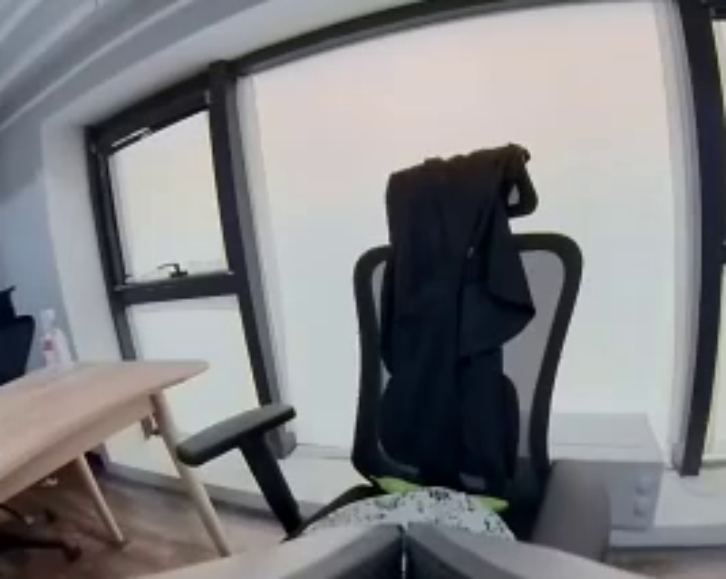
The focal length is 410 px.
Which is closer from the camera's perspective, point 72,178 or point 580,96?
point 580,96

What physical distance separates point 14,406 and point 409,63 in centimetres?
160.3

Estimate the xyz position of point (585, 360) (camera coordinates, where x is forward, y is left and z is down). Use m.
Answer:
(1.268, -0.756, 0.233)

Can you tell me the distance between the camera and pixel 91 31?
1392 millimetres

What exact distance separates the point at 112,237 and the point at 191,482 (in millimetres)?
1501

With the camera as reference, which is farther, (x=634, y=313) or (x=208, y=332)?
(x=208, y=332)

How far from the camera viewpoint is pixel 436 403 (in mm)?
808

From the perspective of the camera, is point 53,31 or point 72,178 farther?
point 72,178

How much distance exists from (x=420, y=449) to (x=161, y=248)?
1.67 meters

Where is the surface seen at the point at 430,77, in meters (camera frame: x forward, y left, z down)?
(1.360, -0.228, -0.746)

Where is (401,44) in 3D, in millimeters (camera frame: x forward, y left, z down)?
(1384, -126, -887)

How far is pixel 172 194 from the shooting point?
6.111 feet

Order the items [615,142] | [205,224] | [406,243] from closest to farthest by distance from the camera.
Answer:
1. [406,243]
2. [615,142]
3. [205,224]

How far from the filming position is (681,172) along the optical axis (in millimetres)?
1085

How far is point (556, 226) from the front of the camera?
1.26 metres

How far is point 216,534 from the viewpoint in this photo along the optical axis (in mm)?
1083

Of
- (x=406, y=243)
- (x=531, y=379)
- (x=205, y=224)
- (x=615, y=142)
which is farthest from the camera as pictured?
(x=205, y=224)

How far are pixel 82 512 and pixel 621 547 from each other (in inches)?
87.56

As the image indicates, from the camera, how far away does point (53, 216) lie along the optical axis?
177.7cm

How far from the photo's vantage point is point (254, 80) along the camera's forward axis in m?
1.64

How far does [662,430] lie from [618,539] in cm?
42.9

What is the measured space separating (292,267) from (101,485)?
4.991 feet

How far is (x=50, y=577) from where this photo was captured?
114.4 centimetres
